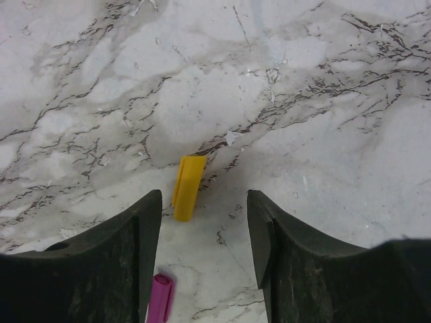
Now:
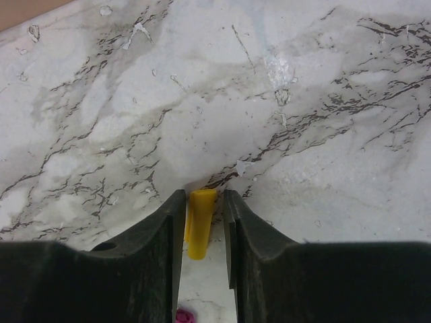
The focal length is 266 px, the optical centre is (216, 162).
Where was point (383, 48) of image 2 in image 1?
[361, 41]
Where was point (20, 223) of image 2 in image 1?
[5, 179]
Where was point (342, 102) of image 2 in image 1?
[324, 85]
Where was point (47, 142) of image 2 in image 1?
[44, 98]
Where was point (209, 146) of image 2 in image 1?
[202, 115]
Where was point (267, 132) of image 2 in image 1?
[256, 107]
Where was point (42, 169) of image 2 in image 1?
[35, 125]
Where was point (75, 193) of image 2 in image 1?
[67, 151]
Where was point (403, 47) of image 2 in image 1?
[377, 42]
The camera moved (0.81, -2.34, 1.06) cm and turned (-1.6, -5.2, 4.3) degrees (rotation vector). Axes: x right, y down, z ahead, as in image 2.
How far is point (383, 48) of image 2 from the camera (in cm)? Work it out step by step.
Same point in image 1: (361, 41)
Lens distortion: small
With the camera's turn undone = (361, 41) rotated by (1.6, 5.2, -4.3) degrees = (386, 13)
Shift in y = 13 - 48 = -35 px
Pixels from centre = 13 - 162 = -149 px
Depth = (focal length · move down - pixels from centre · move ahead) / shift = (266 · (-2.34) - (-149) · 1.06) / (-35) = (-622.44 - (-157.94)) / (-35) = -464.5 / (-35) = 13.3 cm
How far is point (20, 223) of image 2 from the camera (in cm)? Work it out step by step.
Same point in image 1: (5, 179)
Lens distortion: small
With the camera's turn undone = (5, 179) rotated by (1.6, 5.2, -4.3) degrees = (44, 185)
Shift in y = 185 - 223 = -38 px
Pixels from centre = 185 - 162 = 23 px
Depth = (focal length · move down - pixels from centre · move ahead) / shift = (266 · (-2.34) - 23 · 1.06) / (-38) = (-622.44 - 24.38) / (-38) = -646.82 / (-38) = 17.0 cm
